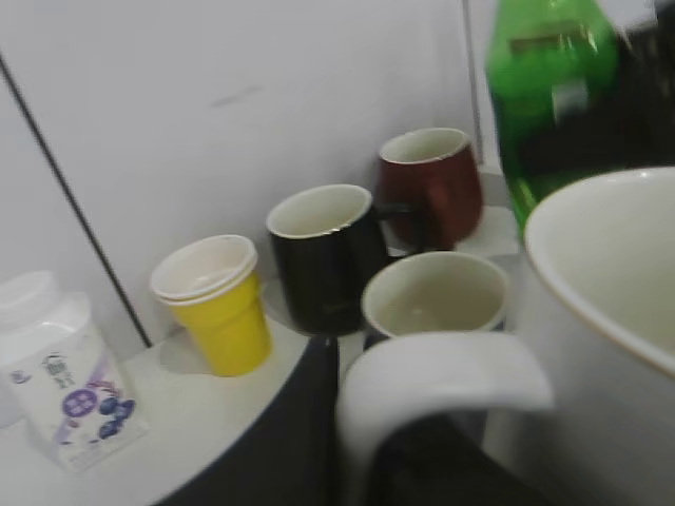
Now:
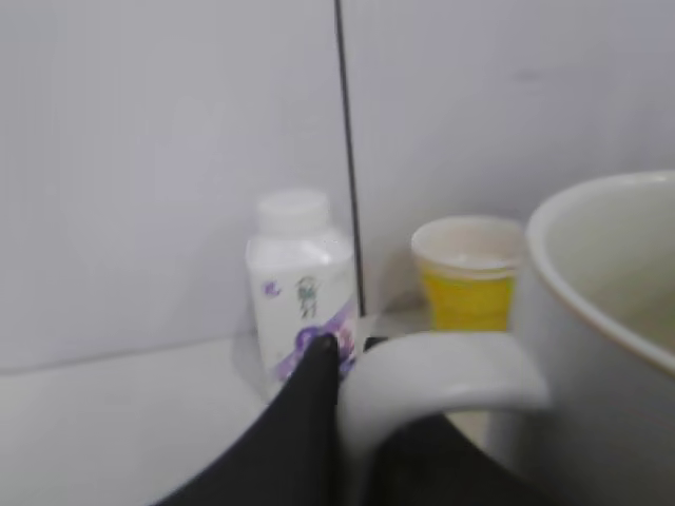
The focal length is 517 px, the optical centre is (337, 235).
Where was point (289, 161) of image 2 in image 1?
[16, 244]
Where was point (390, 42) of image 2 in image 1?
[75, 114]
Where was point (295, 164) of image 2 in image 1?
[24, 245]
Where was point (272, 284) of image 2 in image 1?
[19, 372]
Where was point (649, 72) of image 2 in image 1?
[316, 76]
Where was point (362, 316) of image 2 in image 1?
[148, 348]
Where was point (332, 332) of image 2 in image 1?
[93, 390]
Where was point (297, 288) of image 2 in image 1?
[46, 366]
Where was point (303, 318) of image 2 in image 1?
[62, 389]
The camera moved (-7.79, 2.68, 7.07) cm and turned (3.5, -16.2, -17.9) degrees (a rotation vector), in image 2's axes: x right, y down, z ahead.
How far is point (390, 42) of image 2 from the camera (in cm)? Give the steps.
In image 1: (75, 114)
Lens distortion: small
Without the rotation = (75, 114) rotated by (-3.5, 16.2, 17.9) degrees = (279, 109)
Parallax in x = 279 - 390 = -111 px
Pixels from centre = 279 - 337 = -58 px
Depth = (focal length × move right - pixels from centre × move ahead) / parallax = (517 × (-7.79) - (-58) × 7.07) / (-111) = (-4027.43 - (-410.06)) / (-111) = -3617.37 / (-111) = 32.6 cm
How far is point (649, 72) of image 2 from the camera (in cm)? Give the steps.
In image 1: (316, 76)
Lens distortion: small
Without the rotation = (316, 76) rotated by (-3.5, 16.2, 17.9) degrees = (509, 128)
Parallax in x = 509 - 649 = -140 px
Pixels from centre = 509 - 337 = 172 px
Depth = (focal length × move right - pixels from centre × move ahead) / parallax = (517 × (-7.79) - 172 × 7.07) / (-140) = (-4027.43 - 1216.04) / (-140) = -5243.47 / (-140) = 37.5 cm
